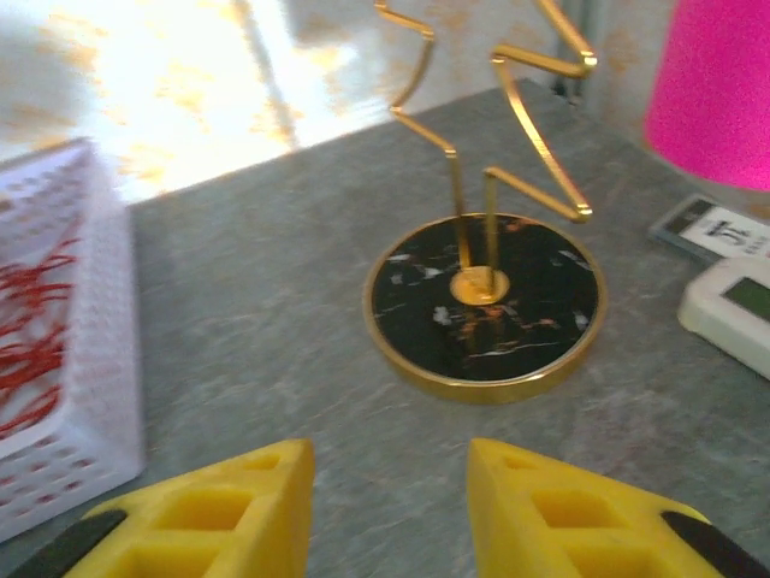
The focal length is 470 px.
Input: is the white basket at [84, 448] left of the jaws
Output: Yes
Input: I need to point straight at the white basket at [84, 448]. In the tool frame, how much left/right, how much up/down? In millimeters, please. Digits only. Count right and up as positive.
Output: [-158, -109]
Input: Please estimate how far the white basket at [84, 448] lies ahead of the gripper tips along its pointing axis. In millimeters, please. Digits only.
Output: 111
